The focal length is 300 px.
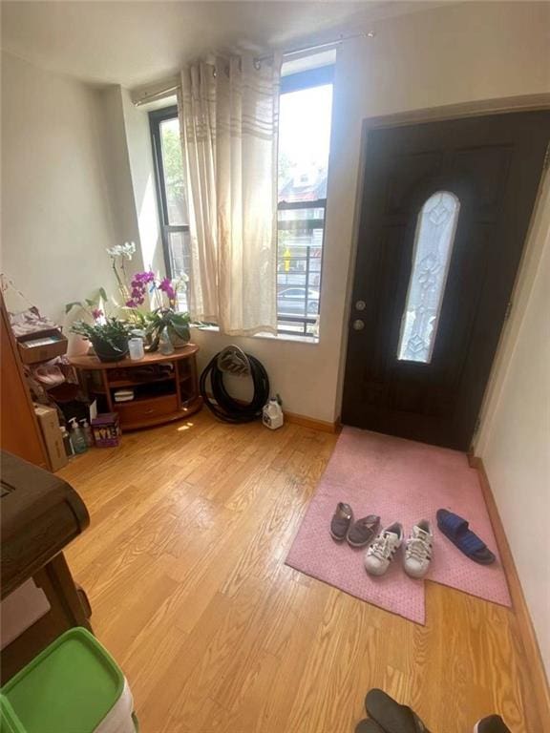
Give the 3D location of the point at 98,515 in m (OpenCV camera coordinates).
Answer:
(-0.93, 0.79, 1.59)

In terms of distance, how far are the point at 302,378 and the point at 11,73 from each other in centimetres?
270

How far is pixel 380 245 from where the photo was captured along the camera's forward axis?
1.91m

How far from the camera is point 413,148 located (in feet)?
5.56

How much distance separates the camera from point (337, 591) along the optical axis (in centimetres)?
126

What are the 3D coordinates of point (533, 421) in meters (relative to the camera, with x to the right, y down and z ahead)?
(1.20, 0.26, 1.39)

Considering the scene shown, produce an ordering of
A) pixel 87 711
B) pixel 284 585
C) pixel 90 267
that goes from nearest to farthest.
pixel 87 711 < pixel 284 585 < pixel 90 267

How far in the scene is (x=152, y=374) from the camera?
242cm

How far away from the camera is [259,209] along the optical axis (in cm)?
201

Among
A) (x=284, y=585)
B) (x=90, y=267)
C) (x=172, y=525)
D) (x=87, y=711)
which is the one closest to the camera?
(x=87, y=711)

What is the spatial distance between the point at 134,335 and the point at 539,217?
2583 millimetres

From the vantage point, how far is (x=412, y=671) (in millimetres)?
1015

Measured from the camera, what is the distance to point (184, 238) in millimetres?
2676

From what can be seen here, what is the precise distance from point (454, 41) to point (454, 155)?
1.56 ft

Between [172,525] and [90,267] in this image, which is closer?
[172,525]

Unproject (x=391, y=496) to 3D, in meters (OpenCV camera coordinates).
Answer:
(0.68, 0.76, 1.75)

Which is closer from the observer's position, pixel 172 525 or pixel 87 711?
pixel 87 711

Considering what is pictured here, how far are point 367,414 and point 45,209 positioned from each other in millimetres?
2786

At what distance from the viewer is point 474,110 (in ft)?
5.06

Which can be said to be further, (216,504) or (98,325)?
(98,325)

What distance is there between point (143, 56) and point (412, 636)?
3.34 m

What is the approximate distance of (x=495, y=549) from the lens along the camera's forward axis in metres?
1.45

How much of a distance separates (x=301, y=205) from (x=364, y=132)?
0.53 m
